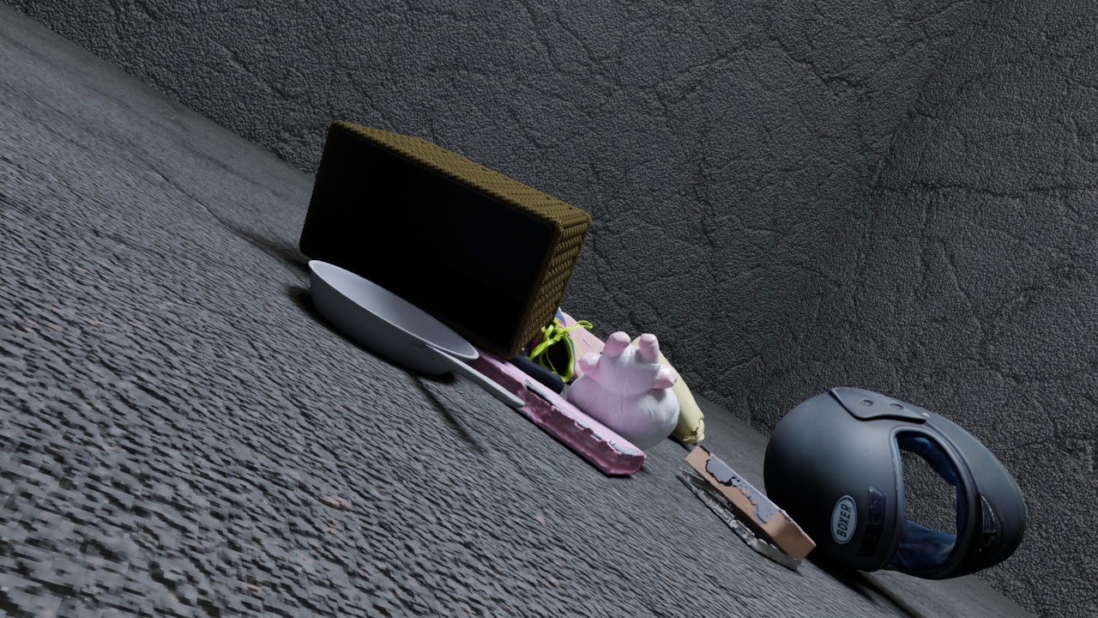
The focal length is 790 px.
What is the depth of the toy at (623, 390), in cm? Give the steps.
Edges: (582, 356), (678, 419)
Actual size ≈ 13.8 cm
Size in the image = √((678 − 582)² + (419 − 356)²) = 115 px
Distance = focal length × actual size / size in the image = 790 × 13.8 / 115 = 94.8 cm
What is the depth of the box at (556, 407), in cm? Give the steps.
Edges: (473, 361), (637, 471)
Actual size ≈ 22.6 cm
Size in the image = √((637 − 473)² + (471 − 361)²) = 197 px
Distance = focal length × actual size / size in the image = 790 × 22.6 / 197 = 90.6 cm
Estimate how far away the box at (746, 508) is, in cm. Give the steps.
Edges: (684, 459), (805, 558)
Actual size ≈ 19.4 cm
Size in the image = √((805 − 684)² + (558 − 459)²) = 156 px
Distance = focal length × actual size / size in the image = 790 × 19.4 / 156 = 98.2 cm
